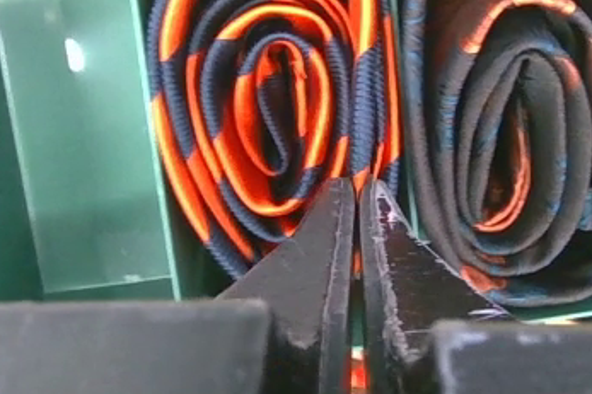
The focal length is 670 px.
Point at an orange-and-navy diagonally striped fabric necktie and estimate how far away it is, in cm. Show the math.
Location: (272, 38)
Edges: (151, 102), (396, 83)
Apparent size = √((396 - 151)² + (102 - 83)²) = 246 px
Physical size ≈ 6.0 cm
Distance = focal length × physical size / apparent size = 670 × 6.0 / 246 = 16.3 cm
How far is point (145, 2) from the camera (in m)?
0.17
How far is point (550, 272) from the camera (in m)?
0.18
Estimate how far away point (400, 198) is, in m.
0.17
